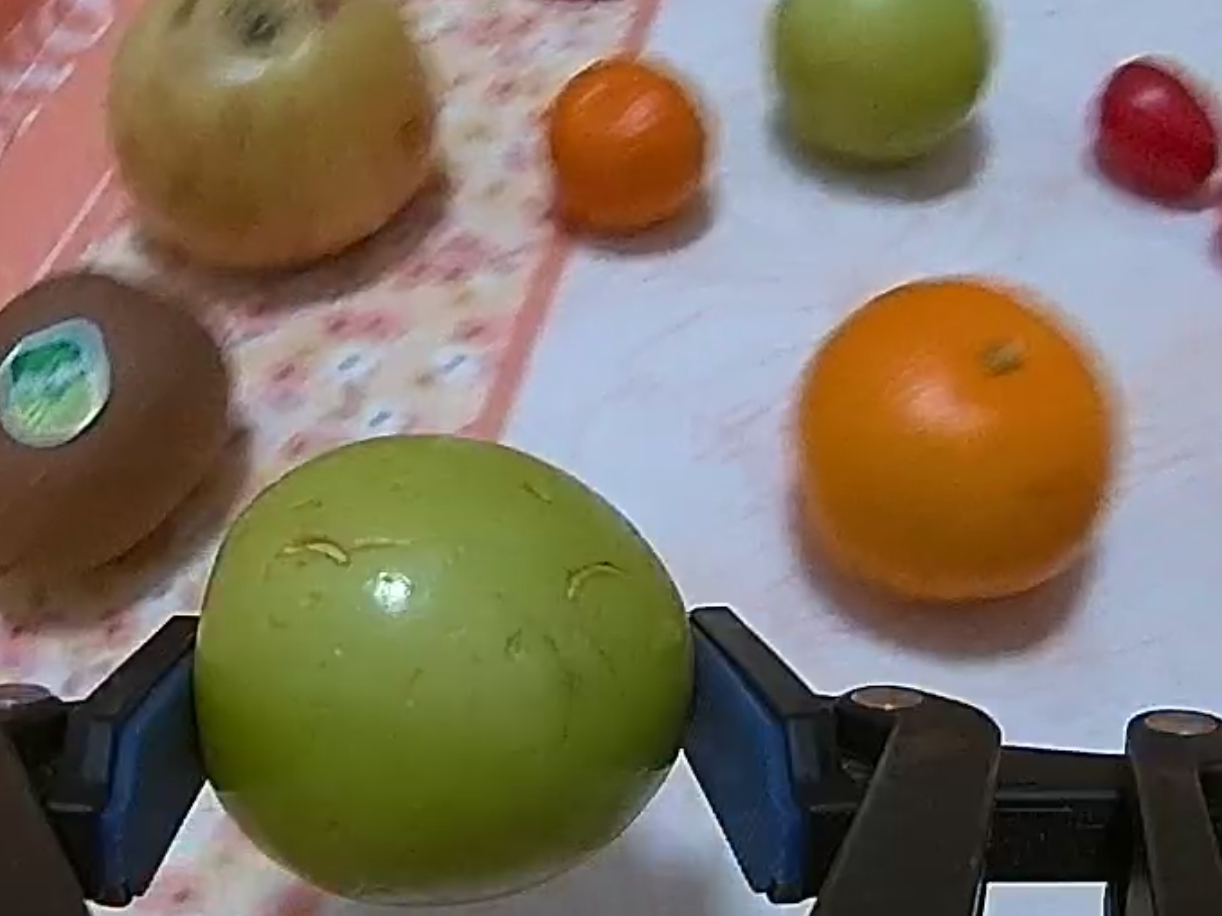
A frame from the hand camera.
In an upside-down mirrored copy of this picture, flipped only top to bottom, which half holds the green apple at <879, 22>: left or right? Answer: right
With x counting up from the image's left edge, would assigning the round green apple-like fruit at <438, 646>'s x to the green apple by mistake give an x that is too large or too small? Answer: too small
